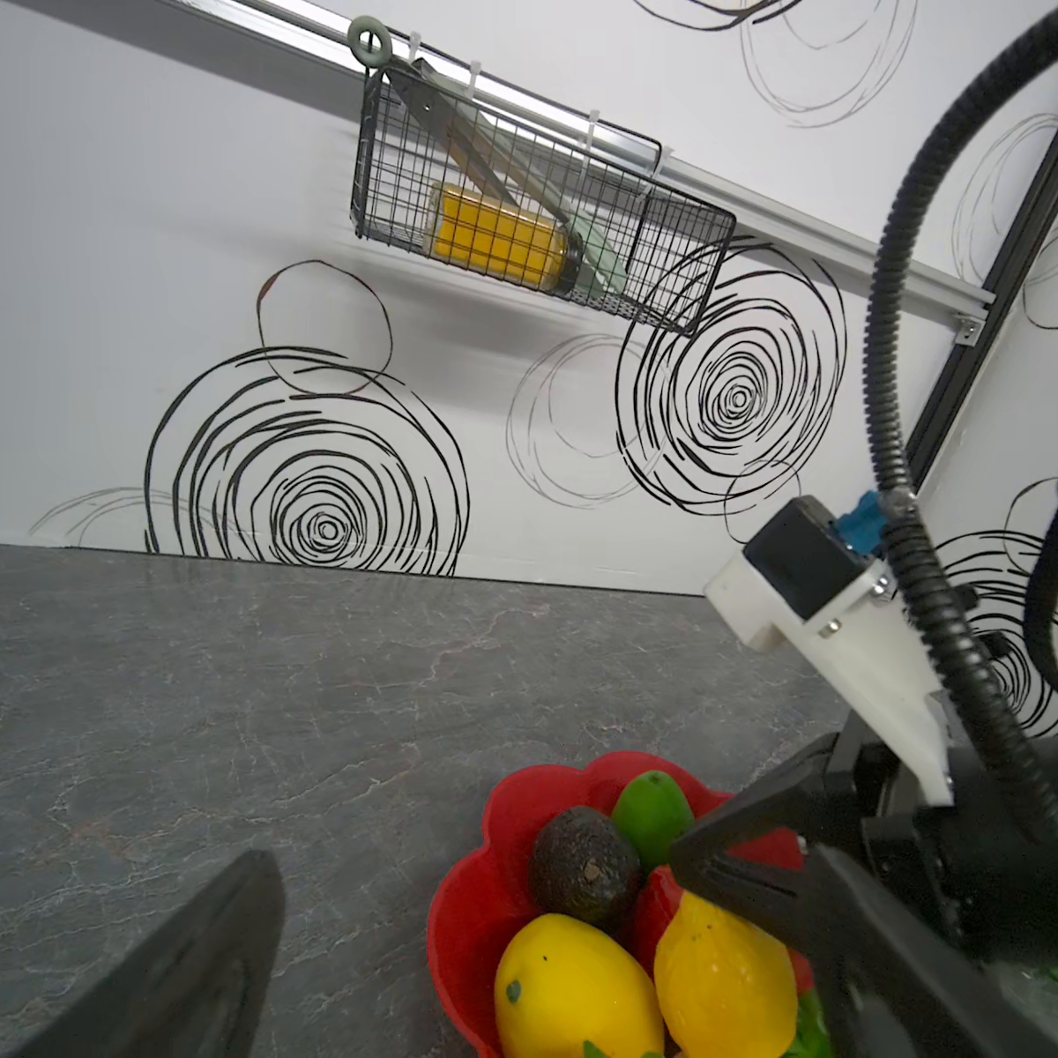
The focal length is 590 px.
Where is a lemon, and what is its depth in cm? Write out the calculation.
Position in the image: (722, 967)
Opposite edges: (655, 975), (793, 975)
Size in the image = 793 − 655 = 138 px
Physical size ≈ 5.3 cm
Distance = focal length × physical size ÷ size in the image = 590 × 5.3 ÷ 138 = 22.7 cm
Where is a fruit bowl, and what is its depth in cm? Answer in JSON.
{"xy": [481, 905], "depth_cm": 29.1}
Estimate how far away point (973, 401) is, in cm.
79.8
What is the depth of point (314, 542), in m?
0.636
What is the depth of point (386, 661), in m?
0.493
